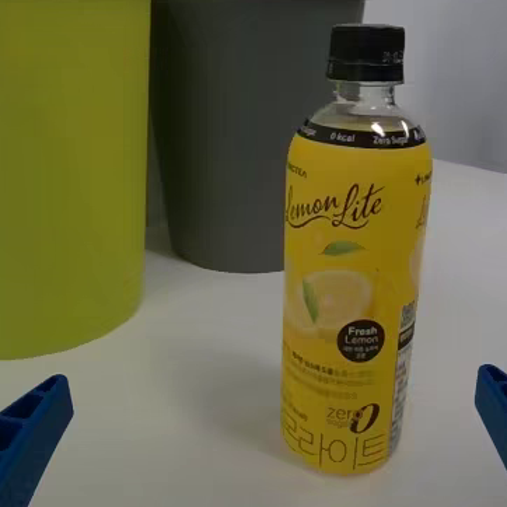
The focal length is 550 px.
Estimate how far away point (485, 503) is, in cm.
25.0
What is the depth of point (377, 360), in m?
0.245
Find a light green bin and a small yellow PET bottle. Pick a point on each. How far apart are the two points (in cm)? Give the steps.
Light green bin: at (32, 156), depth ≈ 31.0 cm
Small yellow PET bottle: at (353, 264), depth ≈ 22.7 cm
Gap across the image ≈ 17.9 cm
Depth gap = 31.0 - 22.7 = 8.3 cm
Distance = sqrt(gap across the image^2 + depth gap^2) = sqrt(17.9^2 + 8.3^2) = 19.7 cm
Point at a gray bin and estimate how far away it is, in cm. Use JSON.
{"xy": [245, 122], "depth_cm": 42.9}
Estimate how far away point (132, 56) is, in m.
0.339
